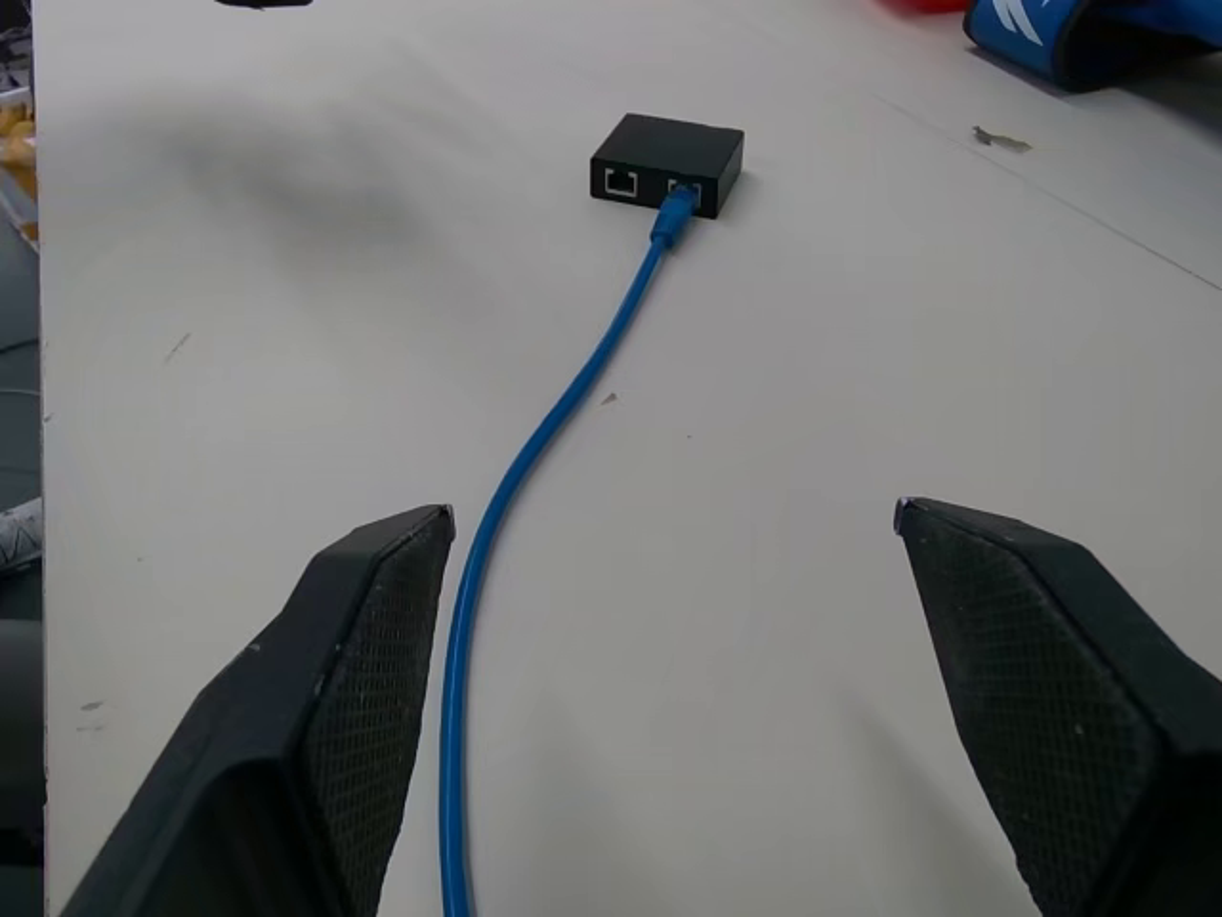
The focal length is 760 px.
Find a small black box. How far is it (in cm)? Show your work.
Location: (646, 157)
Edge pixels: (598, 152), (737, 176)
Apparent size = √((737 − 598)² + (176 − 152)²) = 141 px
Real size ≈ 5.8 cm
Depth = focal length × real size ÷ apparent size = 760 × 5.8 ÷ 141 = 31.3 cm
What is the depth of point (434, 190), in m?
0.321
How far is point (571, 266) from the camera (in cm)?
28.0
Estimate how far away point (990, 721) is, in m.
0.079
